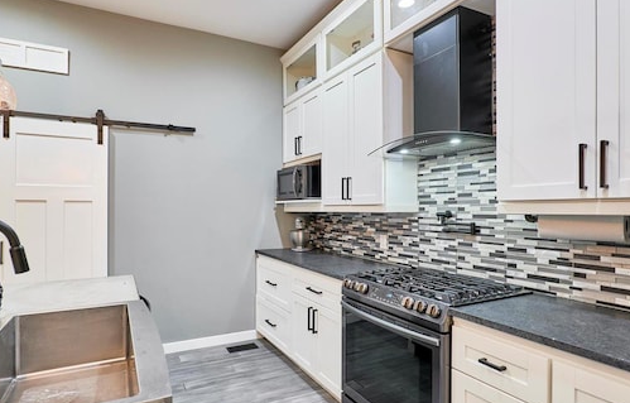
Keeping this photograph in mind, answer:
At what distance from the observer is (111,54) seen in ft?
9.79

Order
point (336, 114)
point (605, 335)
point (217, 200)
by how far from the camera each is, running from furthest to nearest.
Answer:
1. point (217, 200)
2. point (336, 114)
3. point (605, 335)

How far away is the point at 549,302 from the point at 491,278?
41 cm

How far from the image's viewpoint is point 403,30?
2.30 metres

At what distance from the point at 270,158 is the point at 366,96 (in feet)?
4.76

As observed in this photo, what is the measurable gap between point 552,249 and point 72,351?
2287 millimetres

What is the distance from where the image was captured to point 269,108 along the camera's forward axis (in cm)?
376

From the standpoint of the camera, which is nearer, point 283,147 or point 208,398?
point 208,398

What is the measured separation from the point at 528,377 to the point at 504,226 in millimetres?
944

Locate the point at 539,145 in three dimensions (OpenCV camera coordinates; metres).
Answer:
(0.96, -0.24, 1.64)

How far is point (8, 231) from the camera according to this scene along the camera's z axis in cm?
92

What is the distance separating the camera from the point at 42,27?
271 centimetres

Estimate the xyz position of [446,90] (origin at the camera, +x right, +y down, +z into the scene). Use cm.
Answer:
(72, -62, 209)

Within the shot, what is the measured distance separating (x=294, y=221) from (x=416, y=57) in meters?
2.13

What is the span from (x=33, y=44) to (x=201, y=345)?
2.94m

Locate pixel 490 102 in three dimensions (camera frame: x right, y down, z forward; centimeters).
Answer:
(96, -54, 209)

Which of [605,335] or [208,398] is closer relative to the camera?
[605,335]

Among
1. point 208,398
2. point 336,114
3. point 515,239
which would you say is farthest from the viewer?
point 336,114

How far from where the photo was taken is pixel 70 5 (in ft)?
9.30

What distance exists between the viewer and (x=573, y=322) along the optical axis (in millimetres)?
1459

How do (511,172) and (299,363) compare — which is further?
(299,363)

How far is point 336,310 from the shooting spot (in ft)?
7.65

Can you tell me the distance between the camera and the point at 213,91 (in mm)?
3461
